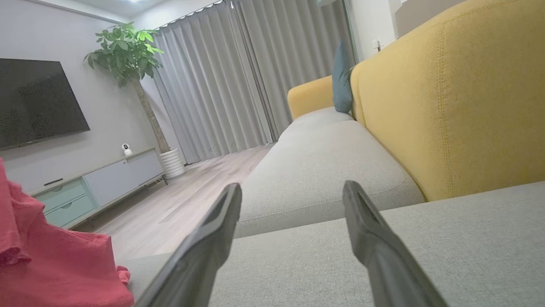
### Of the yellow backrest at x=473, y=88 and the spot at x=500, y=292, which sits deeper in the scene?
yellow backrest at x=473, y=88

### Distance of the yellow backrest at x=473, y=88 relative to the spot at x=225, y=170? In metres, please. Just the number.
2.736

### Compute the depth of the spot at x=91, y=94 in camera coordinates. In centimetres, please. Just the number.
299.3

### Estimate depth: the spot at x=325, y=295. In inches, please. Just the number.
10.3

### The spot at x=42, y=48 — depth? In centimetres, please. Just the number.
258.7

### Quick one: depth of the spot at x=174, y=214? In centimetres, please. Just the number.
198.2

